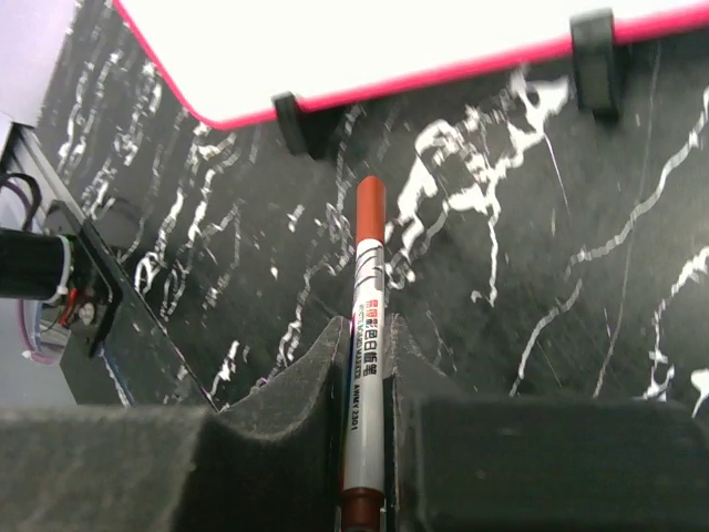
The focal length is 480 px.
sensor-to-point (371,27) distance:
0.200 m.
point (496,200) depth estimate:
0.202 m.
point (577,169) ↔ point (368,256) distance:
0.090 m.
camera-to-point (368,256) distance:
0.170 m.
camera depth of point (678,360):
0.150 m.
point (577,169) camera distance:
0.181 m.
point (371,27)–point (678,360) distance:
0.172 m.
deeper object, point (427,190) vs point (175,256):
Point (175,256).
